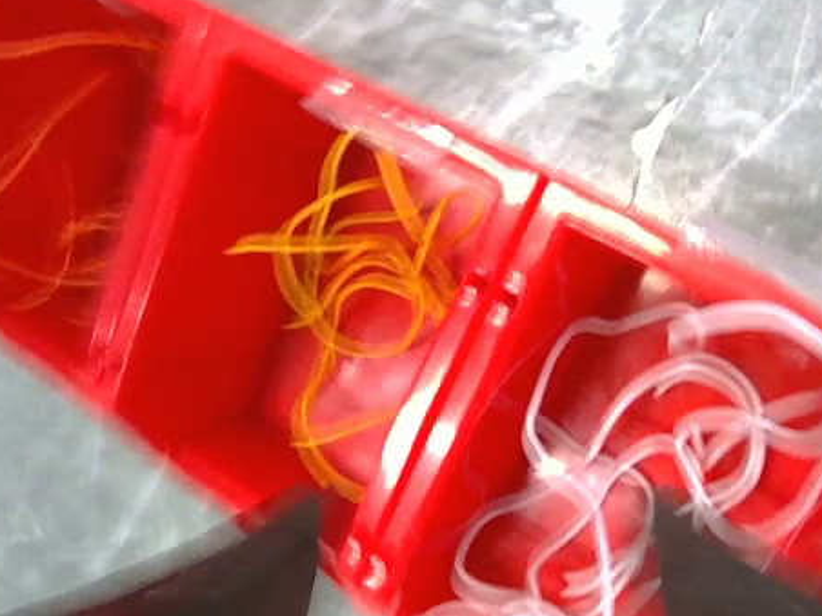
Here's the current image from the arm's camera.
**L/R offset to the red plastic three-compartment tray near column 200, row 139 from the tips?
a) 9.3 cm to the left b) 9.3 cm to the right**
a)

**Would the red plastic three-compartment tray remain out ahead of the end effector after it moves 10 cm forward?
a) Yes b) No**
a)

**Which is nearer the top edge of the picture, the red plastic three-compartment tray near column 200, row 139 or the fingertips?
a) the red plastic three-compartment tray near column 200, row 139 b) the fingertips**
a)

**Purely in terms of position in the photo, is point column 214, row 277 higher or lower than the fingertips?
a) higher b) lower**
a)

